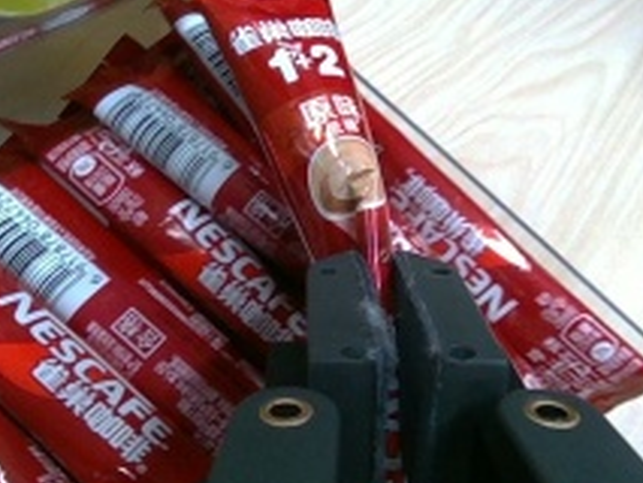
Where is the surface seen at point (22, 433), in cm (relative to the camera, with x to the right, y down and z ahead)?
(-4.9, 3.2, 10.6)

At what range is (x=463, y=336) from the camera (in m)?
0.080

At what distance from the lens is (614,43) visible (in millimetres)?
347

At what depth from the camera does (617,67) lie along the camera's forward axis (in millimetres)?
333

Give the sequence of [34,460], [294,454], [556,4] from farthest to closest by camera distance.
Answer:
[556,4], [34,460], [294,454]

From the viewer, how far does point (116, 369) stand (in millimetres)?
122

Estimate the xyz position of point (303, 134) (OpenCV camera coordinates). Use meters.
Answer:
(-0.003, -0.017, 0.105)

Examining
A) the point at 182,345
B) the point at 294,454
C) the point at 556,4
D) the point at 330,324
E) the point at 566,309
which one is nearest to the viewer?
the point at 294,454

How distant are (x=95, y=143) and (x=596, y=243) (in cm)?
19.3

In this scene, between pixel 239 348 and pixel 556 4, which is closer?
pixel 239 348

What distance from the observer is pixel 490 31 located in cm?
32.8

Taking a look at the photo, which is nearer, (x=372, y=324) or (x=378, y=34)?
(x=372, y=324)

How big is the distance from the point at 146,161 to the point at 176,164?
0.012 metres

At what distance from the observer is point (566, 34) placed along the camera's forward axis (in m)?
0.341

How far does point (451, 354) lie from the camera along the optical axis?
77 mm

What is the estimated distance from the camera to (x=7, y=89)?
13.9cm

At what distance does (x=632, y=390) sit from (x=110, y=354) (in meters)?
0.117

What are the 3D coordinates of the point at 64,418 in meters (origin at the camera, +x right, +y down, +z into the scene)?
(-0.042, 0.029, 0.106)

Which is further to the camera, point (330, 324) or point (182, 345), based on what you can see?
point (182, 345)

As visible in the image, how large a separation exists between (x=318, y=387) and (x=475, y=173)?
0.203 m

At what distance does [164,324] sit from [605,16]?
0.330 metres

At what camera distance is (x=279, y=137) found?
10.6 centimetres
